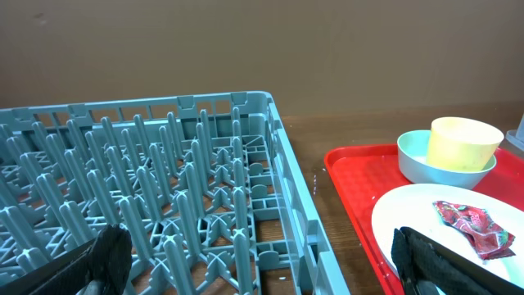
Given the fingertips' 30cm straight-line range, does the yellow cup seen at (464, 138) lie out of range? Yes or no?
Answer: Yes
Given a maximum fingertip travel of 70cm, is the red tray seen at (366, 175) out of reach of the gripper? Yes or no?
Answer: No
